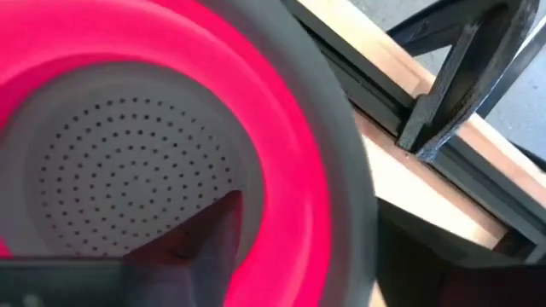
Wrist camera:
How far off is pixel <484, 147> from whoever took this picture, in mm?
154mm
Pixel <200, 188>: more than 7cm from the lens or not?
yes
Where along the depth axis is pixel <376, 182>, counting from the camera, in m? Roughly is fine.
0.17m
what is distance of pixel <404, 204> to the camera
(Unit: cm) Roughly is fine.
17cm
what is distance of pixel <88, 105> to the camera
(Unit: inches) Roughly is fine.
5in
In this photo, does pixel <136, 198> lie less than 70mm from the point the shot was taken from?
no
